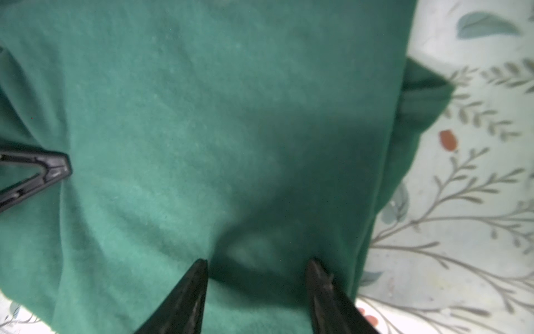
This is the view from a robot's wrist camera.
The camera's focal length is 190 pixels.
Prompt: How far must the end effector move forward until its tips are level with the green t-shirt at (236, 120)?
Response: 2.6 cm

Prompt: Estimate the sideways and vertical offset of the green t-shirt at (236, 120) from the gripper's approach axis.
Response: left by 0.9 cm, up by 6.4 cm

